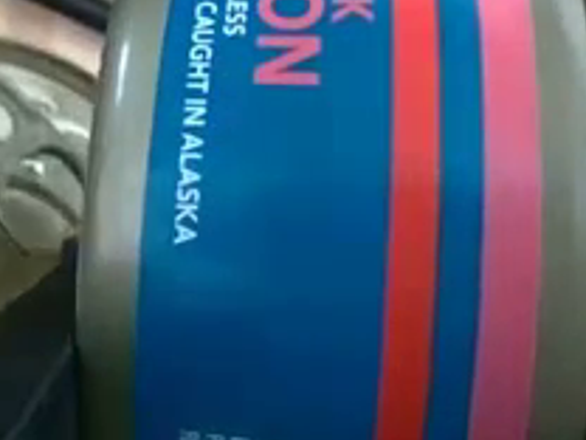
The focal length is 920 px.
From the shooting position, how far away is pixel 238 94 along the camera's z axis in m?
0.075

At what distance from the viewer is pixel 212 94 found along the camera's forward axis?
0.075m

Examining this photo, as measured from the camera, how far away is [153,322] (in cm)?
7.4

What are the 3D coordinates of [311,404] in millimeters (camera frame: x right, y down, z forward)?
(1, 14, 75)

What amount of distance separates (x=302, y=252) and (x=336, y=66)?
0.016m

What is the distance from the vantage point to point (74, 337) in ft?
0.260

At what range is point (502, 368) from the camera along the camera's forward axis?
0.074m

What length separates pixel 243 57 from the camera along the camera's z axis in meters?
0.077

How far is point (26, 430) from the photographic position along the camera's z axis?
0.064m

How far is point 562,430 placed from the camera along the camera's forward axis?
0.076 m

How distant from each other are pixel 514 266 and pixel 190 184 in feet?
0.085

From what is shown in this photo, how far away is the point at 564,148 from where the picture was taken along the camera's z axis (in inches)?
2.90

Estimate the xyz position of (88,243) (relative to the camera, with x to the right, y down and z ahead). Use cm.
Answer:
(-1.7, 0.2, 7.5)

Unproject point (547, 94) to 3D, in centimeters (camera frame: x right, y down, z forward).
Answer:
(2.0, -1.0, 7.5)

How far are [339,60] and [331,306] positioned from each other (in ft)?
0.066

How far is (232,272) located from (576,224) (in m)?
0.027
